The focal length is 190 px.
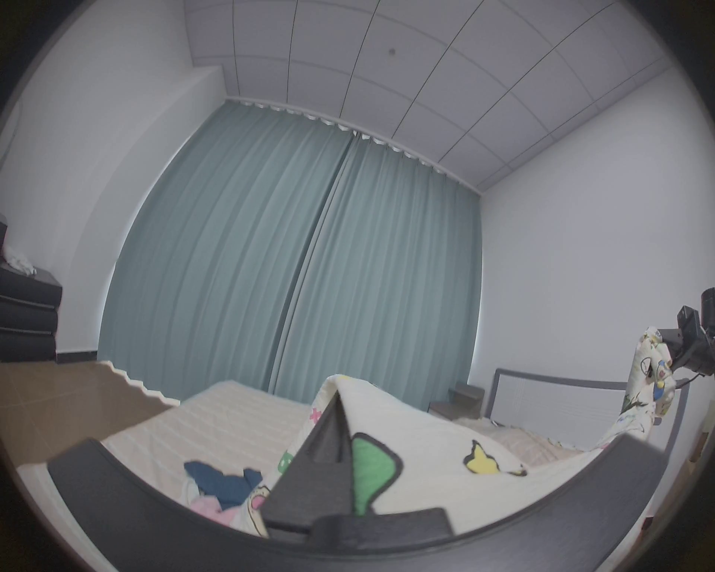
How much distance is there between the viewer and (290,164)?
1466mm

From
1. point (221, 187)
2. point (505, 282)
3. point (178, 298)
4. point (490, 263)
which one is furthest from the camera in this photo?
point (490, 263)

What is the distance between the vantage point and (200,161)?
4.062 feet

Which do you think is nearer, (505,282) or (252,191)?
(252,191)

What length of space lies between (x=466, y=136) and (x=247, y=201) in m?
2.13

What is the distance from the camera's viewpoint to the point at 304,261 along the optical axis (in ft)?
4.46

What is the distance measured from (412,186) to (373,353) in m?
1.64

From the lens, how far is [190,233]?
1.16m

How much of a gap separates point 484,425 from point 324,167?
243.9 centimetres

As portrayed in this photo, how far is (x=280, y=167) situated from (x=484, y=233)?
7.335 ft

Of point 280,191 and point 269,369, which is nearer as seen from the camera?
point 269,369

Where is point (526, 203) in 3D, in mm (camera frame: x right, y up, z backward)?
(1654, 803, -1407)

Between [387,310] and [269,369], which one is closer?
[269,369]

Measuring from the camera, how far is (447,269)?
1732 mm

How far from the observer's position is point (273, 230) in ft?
4.40

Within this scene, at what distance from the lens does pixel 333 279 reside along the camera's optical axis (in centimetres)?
140.9

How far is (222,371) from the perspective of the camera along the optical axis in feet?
3.56

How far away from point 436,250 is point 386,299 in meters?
0.72

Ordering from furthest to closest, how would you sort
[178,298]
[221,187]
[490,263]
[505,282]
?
[490,263], [505,282], [221,187], [178,298]

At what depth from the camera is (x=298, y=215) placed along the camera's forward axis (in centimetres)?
141.3

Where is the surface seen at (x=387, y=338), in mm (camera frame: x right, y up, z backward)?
(241, -406, -1447)

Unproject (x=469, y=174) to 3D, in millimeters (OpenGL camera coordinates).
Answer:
(1339, 1332, -1899)

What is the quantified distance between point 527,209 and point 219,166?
111.80 inches
